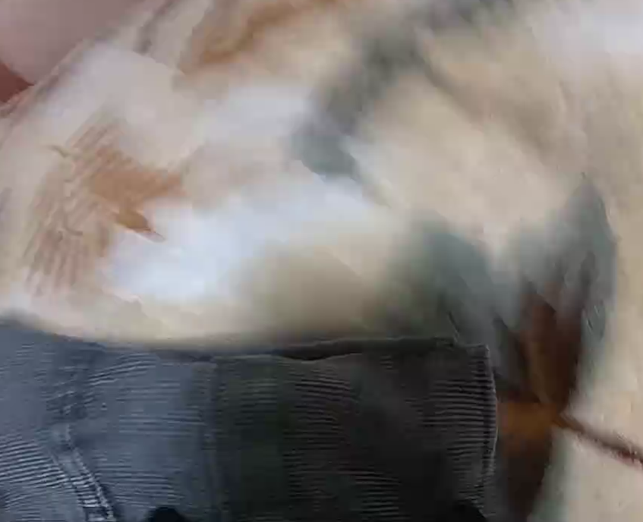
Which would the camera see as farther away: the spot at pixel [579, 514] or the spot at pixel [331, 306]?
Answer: The spot at pixel [331, 306].
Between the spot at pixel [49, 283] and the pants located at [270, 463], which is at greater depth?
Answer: The spot at pixel [49, 283].
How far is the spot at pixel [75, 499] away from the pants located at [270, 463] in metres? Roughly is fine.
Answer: 0.07 metres.
